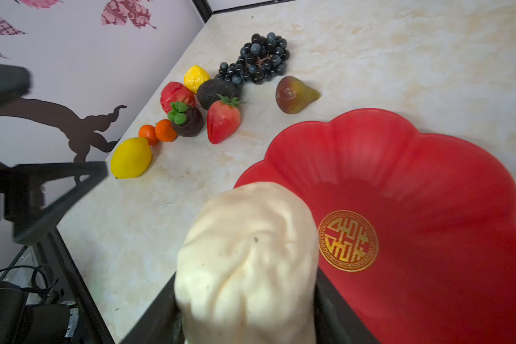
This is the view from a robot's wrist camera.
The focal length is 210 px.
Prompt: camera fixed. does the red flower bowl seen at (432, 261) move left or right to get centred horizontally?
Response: Left

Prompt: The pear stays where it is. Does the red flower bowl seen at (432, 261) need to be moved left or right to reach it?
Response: Left

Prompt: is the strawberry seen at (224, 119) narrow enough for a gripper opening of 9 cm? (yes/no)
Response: Yes

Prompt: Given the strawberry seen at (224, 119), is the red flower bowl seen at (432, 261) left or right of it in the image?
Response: Right

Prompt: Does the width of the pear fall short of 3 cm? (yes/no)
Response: No

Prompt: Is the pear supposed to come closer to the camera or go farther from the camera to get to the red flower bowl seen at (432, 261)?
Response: Closer

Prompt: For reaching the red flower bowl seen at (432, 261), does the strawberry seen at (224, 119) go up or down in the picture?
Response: Down

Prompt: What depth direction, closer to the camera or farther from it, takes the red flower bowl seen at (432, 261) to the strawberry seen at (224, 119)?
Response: Farther

